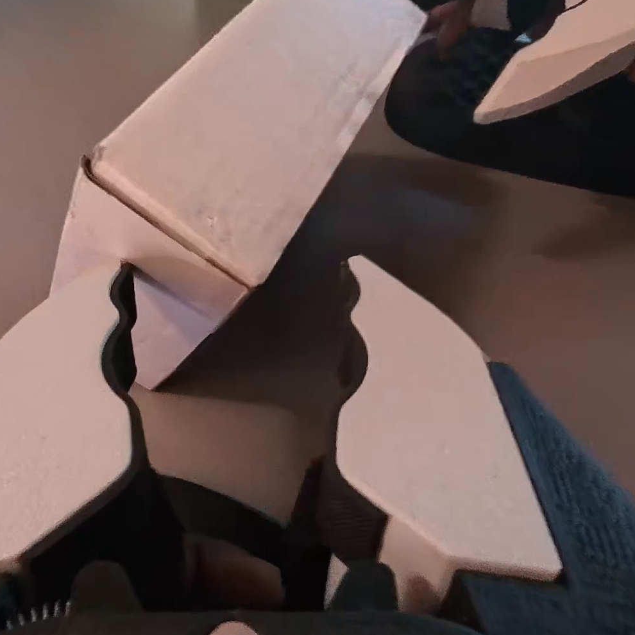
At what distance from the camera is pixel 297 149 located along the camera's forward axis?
0.471ft

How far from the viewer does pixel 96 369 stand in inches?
3.34

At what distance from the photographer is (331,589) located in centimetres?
16.8

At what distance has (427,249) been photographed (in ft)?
0.893

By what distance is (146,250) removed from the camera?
0.412 feet

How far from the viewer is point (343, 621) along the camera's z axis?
2.14 inches

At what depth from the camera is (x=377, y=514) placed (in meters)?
0.070

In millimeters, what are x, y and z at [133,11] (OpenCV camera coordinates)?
(-157, -258, 406)

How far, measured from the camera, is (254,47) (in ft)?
0.491

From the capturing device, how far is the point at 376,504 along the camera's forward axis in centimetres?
7.0
